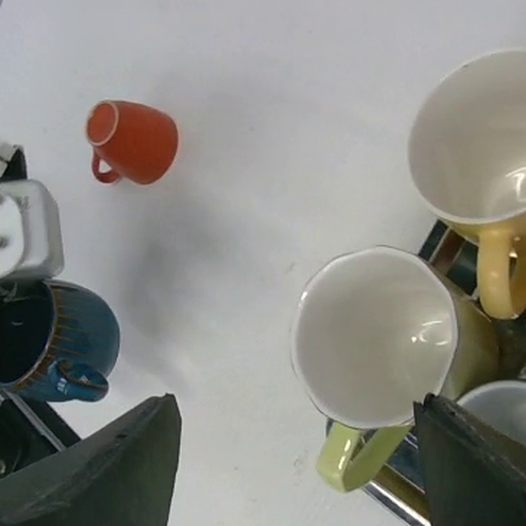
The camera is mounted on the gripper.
Q1. On a slide of this picture viewed from its printed side, which way from the blue mug at [49, 349] is the small orange mug at [133, 139], left or right? Format: JSON
A1. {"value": "right"}

Q2. For the slowest grab of the small orange mug at [133, 139], should the gripper parked at the right or left edge of the picture be used? Format: JSON
A2. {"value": "right"}

Q3. If this image loads line by line from the bottom up, which of the small orange mug at [133, 139] or the blue mug at [49, 349] appears on screen first? Format: JSON
A3. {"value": "the blue mug"}

Q4. If the gripper pulled the blue mug at [49, 349] sideways toward itself, which way would the blue mug at [49, 349] slide, left or right, from the camera's view? Format: JSON
A4. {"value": "right"}

